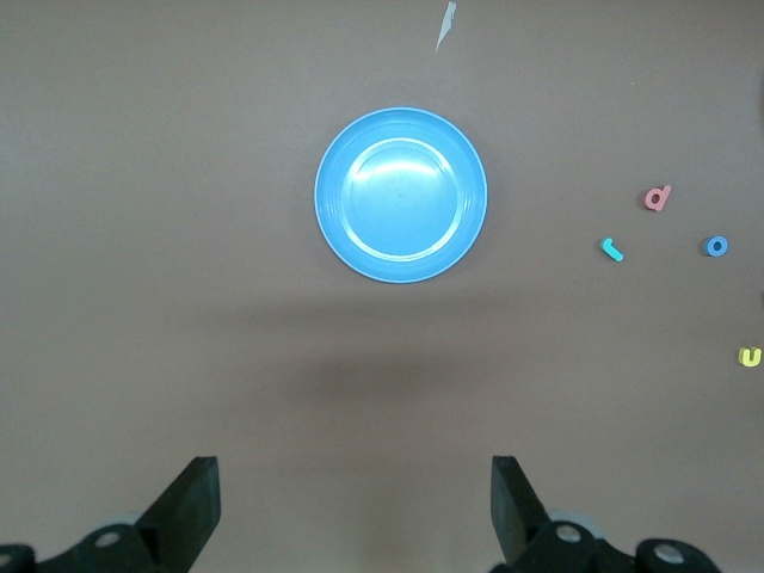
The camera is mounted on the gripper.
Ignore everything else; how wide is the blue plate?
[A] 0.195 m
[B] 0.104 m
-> A
